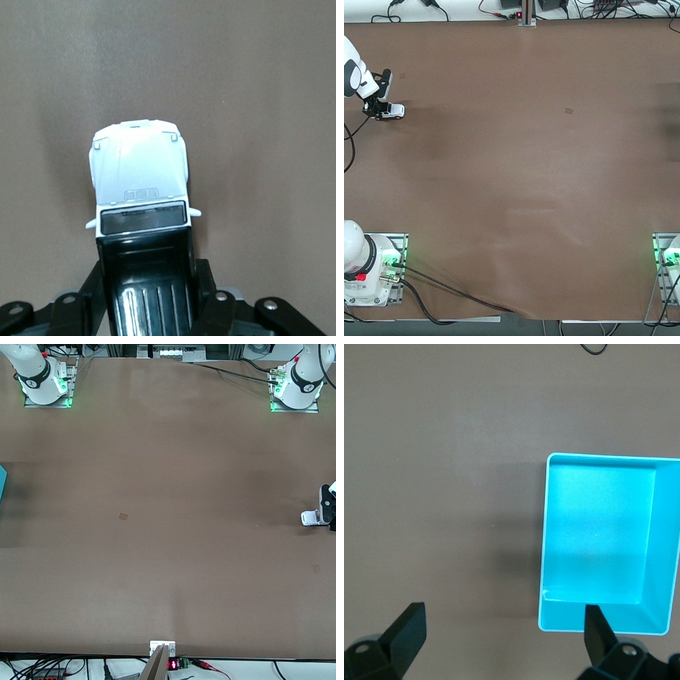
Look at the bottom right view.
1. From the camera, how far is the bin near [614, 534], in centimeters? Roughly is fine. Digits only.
55
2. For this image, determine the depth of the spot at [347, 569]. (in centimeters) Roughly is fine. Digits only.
60
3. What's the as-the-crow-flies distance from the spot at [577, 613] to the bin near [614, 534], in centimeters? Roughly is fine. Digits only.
18
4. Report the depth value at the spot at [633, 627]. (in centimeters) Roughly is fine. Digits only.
49
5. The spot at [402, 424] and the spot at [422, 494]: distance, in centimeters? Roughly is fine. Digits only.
14
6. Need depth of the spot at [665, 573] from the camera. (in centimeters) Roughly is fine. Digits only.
49
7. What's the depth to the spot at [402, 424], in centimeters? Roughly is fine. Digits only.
55
